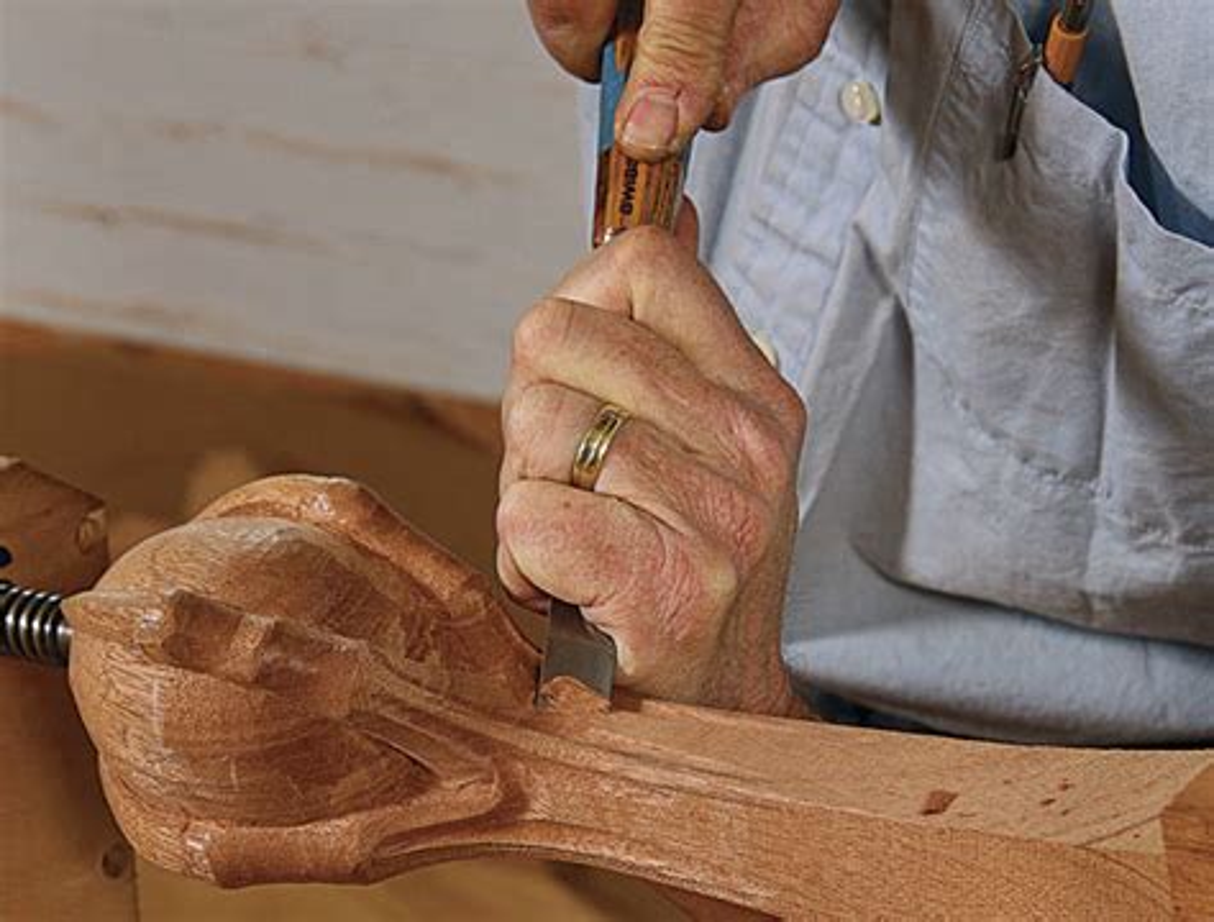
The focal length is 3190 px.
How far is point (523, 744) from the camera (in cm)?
69.3
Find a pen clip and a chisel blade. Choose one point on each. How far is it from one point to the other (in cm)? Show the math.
Pen clip: pixel (1020, 101), depth ≈ 82.5 cm
Chisel blade: pixel (577, 654), depth ≈ 70.7 cm
Difference across the image ≈ 17.7 cm
Depth difference = 82.5 - 70.7 = 11.8 cm
Distance = √(difference across the image² + depth difference²) = √(17.7² + 11.8²) = 21.3 cm
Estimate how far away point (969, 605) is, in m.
0.929
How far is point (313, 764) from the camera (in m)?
0.680
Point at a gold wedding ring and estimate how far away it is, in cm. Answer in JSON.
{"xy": [598, 446], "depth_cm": 70.6}
